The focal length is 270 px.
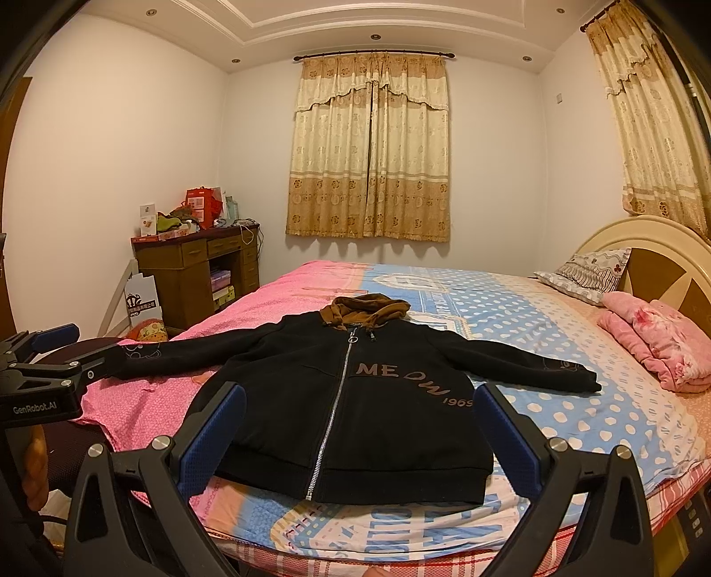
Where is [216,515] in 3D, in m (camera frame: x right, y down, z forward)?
(-0.156, 0.231, 0.207)

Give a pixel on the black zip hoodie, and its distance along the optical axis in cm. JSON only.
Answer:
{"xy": [346, 400], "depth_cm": 41.4}

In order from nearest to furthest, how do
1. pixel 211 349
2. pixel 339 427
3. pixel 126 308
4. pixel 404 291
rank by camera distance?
pixel 339 427, pixel 211 349, pixel 404 291, pixel 126 308

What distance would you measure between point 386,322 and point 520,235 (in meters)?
2.04

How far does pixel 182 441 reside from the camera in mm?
69

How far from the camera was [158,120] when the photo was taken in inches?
53.96

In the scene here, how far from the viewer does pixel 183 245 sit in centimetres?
151.2

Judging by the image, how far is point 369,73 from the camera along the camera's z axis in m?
1.81

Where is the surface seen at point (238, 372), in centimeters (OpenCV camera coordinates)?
(-21.2, 11.6, 44.8)

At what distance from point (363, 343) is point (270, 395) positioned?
11.00 inches

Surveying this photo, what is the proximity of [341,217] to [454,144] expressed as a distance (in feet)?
3.97

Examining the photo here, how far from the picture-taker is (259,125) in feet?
7.05

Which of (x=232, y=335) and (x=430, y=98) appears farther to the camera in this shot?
(x=430, y=98)

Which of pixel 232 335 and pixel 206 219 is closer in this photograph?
pixel 232 335

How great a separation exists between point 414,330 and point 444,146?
6.586ft

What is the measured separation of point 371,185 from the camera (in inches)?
85.60

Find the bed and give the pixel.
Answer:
(599,426)

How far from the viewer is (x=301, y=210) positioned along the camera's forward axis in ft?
7.67

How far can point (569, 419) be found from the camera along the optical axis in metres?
0.35
